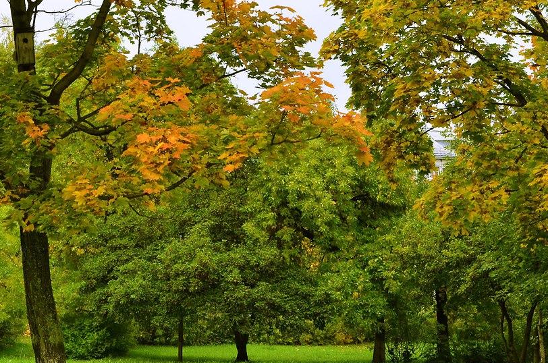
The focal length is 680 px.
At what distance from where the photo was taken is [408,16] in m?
11.3

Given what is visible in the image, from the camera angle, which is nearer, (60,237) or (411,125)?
(60,237)

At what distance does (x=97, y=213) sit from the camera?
7.25 metres

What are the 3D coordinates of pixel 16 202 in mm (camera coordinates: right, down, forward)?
(-3114, 248, 8030)

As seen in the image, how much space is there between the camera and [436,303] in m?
29.1

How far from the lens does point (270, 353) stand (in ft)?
112

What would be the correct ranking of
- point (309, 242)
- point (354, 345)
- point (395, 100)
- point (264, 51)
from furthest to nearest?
point (354, 345)
point (309, 242)
point (395, 100)
point (264, 51)

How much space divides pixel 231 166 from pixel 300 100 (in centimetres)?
108

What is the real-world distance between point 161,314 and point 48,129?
18032 mm

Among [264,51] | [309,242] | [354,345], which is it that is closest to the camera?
[264,51]

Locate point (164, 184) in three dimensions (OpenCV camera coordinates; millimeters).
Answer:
(-1217, 34, 7477)

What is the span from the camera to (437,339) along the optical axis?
1207 inches

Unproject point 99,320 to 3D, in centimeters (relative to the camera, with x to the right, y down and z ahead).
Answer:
(-709, 567, 2711)

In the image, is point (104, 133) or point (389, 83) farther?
point (389, 83)

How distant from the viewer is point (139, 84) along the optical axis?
7616 millimetres

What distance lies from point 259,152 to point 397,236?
18278 mm

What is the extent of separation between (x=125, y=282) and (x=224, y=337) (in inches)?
458

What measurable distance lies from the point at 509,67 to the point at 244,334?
55.3 feet

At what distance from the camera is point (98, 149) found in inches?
395

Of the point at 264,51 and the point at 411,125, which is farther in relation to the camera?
the point at 411,125

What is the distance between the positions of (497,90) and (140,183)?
7.90 meters

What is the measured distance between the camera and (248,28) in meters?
9.02

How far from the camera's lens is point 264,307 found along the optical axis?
79.0 feet
